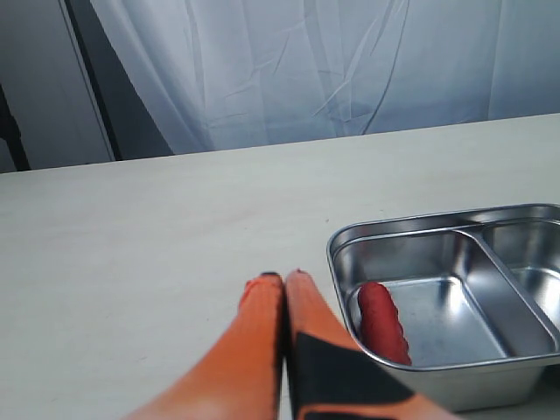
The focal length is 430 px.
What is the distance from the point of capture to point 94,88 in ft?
2.994

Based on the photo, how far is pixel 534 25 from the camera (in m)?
0.663

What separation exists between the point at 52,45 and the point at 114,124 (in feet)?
0.629

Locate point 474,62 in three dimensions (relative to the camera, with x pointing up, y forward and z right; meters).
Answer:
(0.203, 0.692, 0.313)

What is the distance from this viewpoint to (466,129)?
2.170ft

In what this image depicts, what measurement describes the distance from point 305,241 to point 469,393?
0.708ft

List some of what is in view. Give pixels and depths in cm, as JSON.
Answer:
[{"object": "white curtain", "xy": [306, 71], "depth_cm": 68.9}, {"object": "sausage", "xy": [384, 323], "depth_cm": 31.6}]

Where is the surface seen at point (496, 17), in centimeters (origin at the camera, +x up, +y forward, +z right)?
(26.1, 65.8, 33.0)

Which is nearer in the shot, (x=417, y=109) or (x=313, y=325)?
(x=313, y=325)

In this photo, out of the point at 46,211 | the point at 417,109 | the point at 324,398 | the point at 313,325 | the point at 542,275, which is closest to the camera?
the point at 324,398

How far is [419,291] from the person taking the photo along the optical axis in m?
0.380

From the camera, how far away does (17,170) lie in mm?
874

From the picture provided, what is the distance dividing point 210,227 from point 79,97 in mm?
593

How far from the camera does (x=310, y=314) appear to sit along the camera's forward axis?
91 millimetres

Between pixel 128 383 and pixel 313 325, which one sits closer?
pixel 313 325

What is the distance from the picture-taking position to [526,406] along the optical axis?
0.283 metres

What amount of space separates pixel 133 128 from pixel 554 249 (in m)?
0.838

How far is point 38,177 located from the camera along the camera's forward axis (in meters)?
0.657
